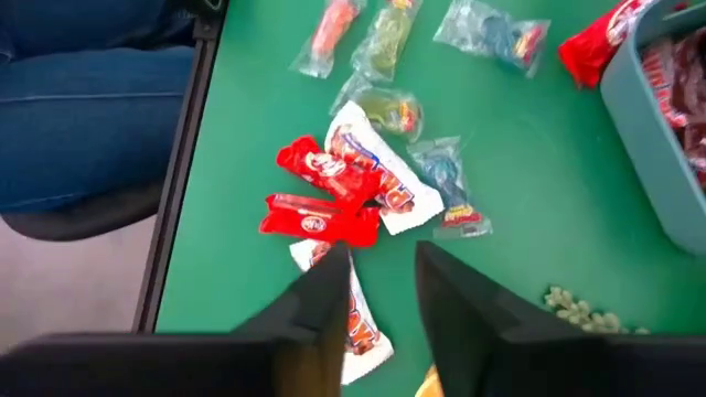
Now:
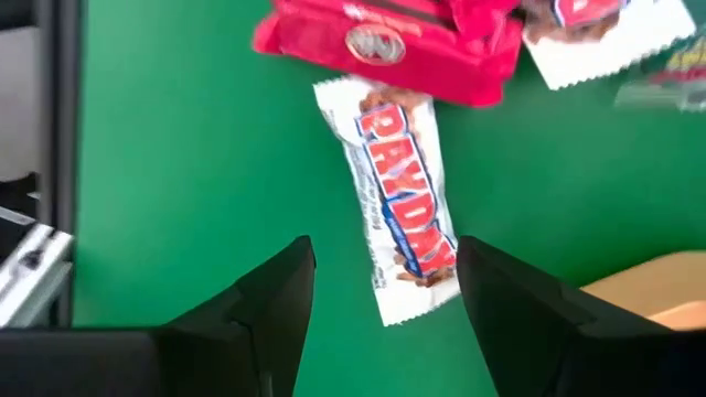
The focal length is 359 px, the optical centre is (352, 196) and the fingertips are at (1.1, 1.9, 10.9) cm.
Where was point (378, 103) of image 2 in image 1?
[321, 250]
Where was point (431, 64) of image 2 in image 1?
[338, 229]
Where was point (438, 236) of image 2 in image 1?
[359, 319]
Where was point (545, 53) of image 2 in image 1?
[389, 219]
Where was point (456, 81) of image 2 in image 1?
[349, 235]
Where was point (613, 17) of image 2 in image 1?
[410, 202]
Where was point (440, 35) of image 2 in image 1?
[338, 216]
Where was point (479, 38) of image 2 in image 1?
[353, 214]
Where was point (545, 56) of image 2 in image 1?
[389, 221]
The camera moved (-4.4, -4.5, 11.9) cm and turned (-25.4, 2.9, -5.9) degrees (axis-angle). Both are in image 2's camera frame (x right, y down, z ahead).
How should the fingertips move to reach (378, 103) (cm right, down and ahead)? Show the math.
In image 1: (321, 250)
Lens distortion: small
Corrected for the turn = (321, 250) rotated by (25.4, -2.9, 5.9) degrees = (304, 83)
Disparity in x = 304 - 378 = -74 px
Pixels from centre = 304 - 352 = -48 px
Depth = (focal length · move right - pixels from centre · move ahead) / disparity = (359 · (-4.4) - (-48) · 11.9) / (-74) = (-1579.6 - (-571.2)) / (-74) = -1008.4 / (-74) = 13.6 cm
Right of the camera = (x - centre x) · depth / focal length = (378 - 352) · 13.6 / 359 = 1.0 cm
Down from the camera = (y - centre y) · depth / focal length = (103 - 196) · 13.6 / 359 = -3.5 cm
Offset = (right, down, depth) - fingertips = (1.0, -3.5, 13.6) - (1.1, 1.9, 10.9) = (-0.1, -5.4, 2.7) cm
Between the fingers? no
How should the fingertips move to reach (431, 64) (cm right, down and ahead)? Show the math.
In image 1: (338, 229)
Lens distortion: small
Corrected for the turn = (338, 229) rotated by (25.4, -2.9, 5.9) degrees = (323, 62)
Disparity in x = 323 - 431 = -108 px
Pixels from centre = 323 - 352 = -29 px
Depth = (focal length · move right - pixels from centre · move ahead) / disparity = (359 · (-4.4) - (-29) · 11.9) / (-108) = (-1579.6 - (-345.1)) / (-108) = -1234.5 / (-108) = 11.4 cm
Right of the camera = (x - centre x) · depth / focal length = (431 - 352) · 11.4 / 359 = 2.5 cm
Down from the camera = (y - centre y) · depth / focal length = (64 - 196) · 11.4 / 359 = -4.2 cm
Offset = (right, down, depth) - fingertips = (2.5, -4.2, 11.4) - (1.1, 1.9, 10.9) = (1.4, -6.1, 0.5) cm
Between the fingers? no
